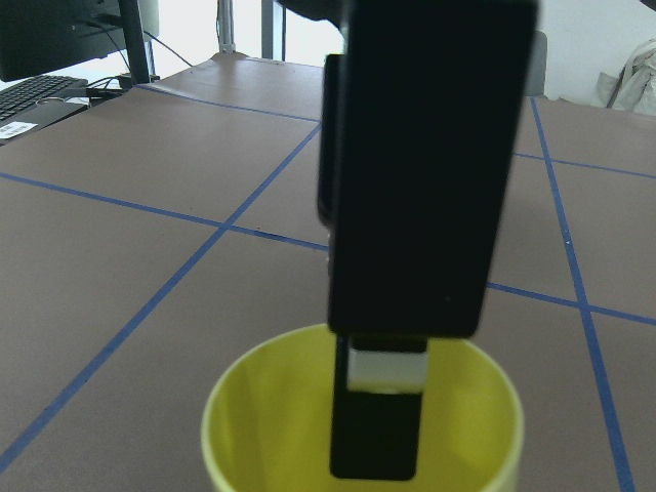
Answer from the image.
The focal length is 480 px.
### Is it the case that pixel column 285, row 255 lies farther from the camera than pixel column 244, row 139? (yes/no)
no

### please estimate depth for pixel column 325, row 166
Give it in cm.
10.9

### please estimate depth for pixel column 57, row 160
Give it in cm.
66.6

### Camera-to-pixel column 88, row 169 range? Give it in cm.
65.0

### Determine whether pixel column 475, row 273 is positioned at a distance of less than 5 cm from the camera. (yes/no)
no

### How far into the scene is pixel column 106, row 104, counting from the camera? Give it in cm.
86.3

